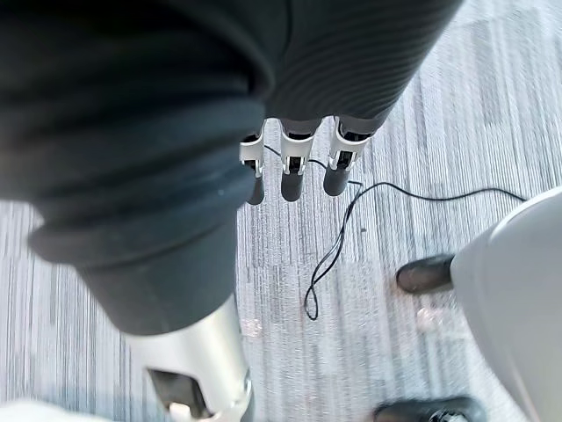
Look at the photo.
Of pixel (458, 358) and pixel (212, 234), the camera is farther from pixel (458, 358).
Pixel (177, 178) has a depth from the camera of 5 centimetres.
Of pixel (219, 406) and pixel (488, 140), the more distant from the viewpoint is pixel (488, 140).
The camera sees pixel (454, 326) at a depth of 49 centimetres.
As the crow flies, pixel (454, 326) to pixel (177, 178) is 60 centimetres.
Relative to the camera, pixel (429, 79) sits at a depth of 53 centimetres.
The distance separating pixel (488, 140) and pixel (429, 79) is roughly 16 centimetres.
